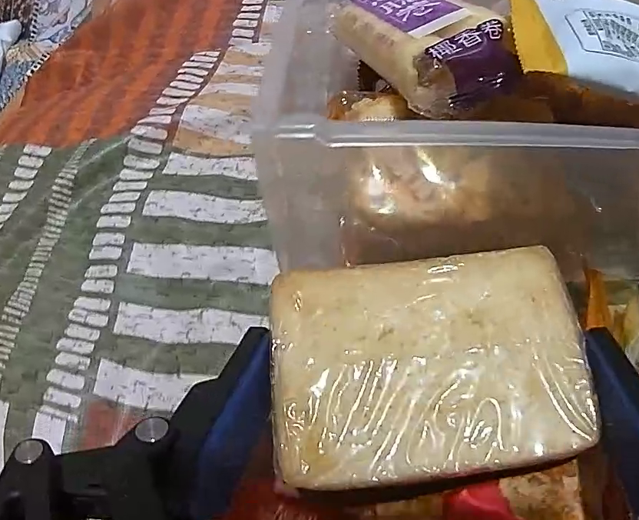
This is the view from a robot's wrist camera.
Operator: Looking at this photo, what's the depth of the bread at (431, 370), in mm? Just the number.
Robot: 102
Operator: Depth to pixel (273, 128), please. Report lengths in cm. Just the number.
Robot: 9.3
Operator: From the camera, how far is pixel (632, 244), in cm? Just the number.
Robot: 13.0
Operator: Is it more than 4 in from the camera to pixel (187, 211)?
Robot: yes
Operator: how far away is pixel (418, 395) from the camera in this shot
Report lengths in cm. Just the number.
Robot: 9.9
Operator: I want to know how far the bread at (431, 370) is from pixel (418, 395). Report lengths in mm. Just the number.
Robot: 6
